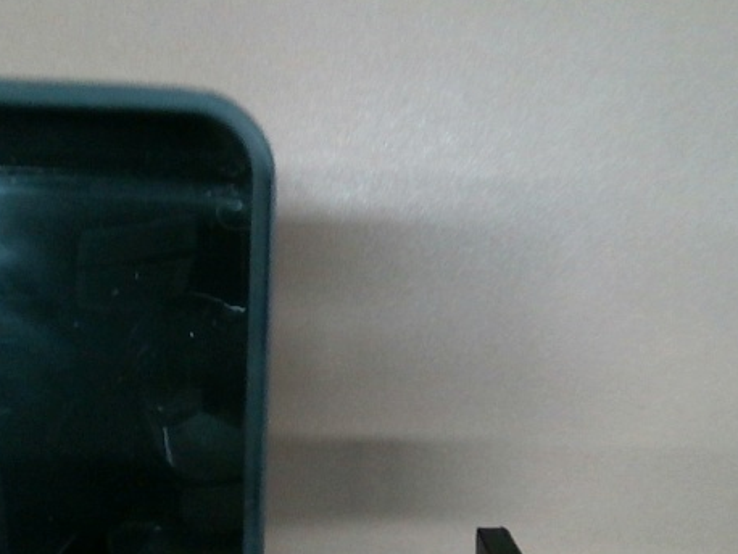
In three-dimensional space, how far apart are point (x=414, y=287) and point (x=526, y=548)?
Answer: I'd say 108mm.
How distant is point (x=358, y=192) from point (x=203, y=535)?
Answer: Best guess: 136mm.
depth from camera for point (x=329, y=74)
Answer: About 209mm.
Depth to point (x=414, y=287), please.
Answer: It's about 218mm away.
Find the distance between point (x=203, y=535) and the camera.
Answer: Depth: 219mm.
